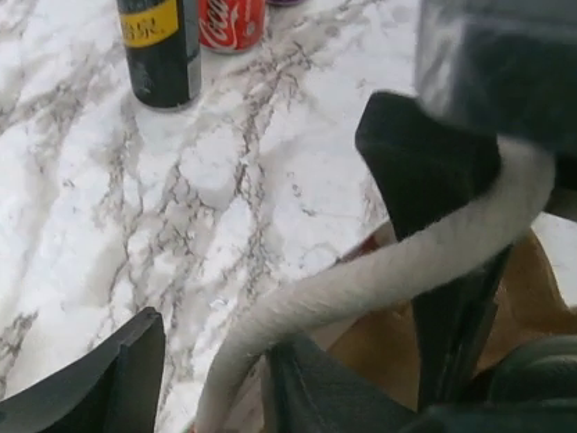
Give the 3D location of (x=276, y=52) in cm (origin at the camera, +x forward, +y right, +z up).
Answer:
(49.9, -1.2, 14.7)

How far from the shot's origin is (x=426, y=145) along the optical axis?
0.093 meters

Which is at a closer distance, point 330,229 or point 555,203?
point 555,203

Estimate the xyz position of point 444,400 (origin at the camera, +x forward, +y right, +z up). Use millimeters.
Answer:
(150, 42, -50)

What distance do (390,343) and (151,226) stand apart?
7.06 inches

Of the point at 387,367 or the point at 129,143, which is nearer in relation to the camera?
the point at 387,367

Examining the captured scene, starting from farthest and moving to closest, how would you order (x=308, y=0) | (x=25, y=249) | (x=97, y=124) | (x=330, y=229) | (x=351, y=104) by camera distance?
(x=308, y=0) > (x=351, y=104) > (x=97, y=124) > (x=330, y=229) > (x=25, y=249)

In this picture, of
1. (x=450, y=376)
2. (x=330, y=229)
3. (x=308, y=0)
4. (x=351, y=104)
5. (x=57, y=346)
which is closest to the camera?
(x=450, y=376)

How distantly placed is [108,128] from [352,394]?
1.261 feet

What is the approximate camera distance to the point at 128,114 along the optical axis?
1.425 ft

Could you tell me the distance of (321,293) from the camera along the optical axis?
0.108m

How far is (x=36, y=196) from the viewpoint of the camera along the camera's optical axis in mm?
380

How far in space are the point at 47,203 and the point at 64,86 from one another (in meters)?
0.119

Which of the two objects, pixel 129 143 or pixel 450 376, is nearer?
pixel 450 376

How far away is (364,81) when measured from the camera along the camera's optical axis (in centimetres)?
49.2

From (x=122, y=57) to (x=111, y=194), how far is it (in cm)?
14.8

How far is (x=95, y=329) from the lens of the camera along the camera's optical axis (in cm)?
33.0

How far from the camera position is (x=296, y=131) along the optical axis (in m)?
0.448

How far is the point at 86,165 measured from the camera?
0.400 m

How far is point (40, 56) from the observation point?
45.9cm

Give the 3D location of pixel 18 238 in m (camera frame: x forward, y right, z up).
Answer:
(0.359, -0.186, -0.014)

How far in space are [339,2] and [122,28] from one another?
248mm

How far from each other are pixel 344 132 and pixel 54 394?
393mm
